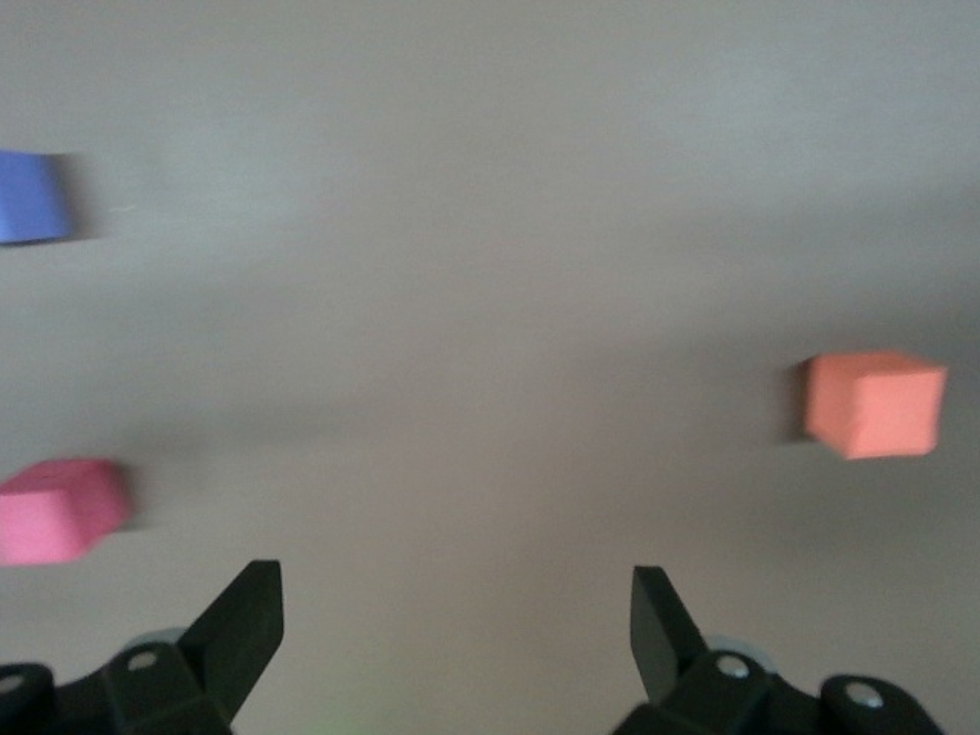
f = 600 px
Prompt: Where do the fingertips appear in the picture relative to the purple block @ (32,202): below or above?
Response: Below.

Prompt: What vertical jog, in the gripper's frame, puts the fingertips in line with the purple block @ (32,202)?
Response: Up 160 millimetres.

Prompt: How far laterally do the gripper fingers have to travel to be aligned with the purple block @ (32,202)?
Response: Left 316 millimetres.

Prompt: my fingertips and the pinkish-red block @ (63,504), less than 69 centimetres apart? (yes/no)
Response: Yes.

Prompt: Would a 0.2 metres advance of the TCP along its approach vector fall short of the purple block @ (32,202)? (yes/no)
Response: Yes.

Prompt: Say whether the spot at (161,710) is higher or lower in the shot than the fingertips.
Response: Lower.

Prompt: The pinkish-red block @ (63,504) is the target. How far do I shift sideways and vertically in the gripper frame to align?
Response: Left 315 millimetres, down 60 millimetres.

